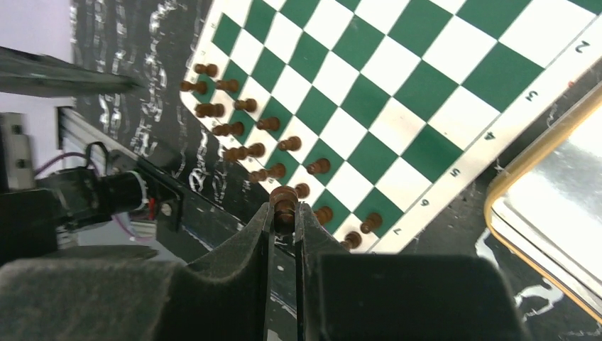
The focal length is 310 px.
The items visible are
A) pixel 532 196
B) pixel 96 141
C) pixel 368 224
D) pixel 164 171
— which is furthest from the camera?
pixel 96 141

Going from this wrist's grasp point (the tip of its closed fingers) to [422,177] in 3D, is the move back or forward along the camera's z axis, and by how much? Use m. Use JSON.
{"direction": "forward", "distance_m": 0.114}

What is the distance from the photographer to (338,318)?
0.030m

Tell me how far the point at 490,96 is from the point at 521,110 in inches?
0.90

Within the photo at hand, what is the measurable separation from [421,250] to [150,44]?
0.438 metres

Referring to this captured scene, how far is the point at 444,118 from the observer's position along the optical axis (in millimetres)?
245

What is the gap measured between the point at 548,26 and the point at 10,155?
1.157ft

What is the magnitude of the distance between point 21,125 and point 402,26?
0.929ft

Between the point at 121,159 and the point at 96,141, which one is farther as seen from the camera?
the point at 96,141

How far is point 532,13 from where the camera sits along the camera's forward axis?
20.5cm

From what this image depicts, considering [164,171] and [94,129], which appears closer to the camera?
[164,171]

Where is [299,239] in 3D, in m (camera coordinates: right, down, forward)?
(-0.001, 0.021, 0.097)

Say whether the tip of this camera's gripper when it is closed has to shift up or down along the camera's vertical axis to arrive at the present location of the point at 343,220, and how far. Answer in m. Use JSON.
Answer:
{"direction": "down", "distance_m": 0.030}

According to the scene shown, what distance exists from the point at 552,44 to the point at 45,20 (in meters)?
0.748

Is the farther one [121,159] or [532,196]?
[121,159]

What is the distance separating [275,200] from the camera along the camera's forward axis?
0.157 meters

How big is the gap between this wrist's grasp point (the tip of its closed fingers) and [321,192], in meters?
0.174

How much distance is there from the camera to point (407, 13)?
24.7 centimetres

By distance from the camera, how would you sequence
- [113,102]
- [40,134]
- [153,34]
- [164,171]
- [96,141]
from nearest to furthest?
1. [153,34]
2. [164,171]
3. [113,102]
4. [96,141]
5. [40,134]

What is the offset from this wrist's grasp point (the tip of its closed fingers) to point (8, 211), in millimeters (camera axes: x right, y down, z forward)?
(-158, 4, 24)

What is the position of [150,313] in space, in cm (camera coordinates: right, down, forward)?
(-1.5, 1.4, 3.1)

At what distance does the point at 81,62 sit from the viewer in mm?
551

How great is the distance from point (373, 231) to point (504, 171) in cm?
12.2

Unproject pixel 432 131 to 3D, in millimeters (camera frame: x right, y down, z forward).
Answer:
(107, -35, 251)

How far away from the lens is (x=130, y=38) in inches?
18.07

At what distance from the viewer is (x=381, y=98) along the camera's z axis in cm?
27.0

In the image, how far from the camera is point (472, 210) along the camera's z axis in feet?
0.812
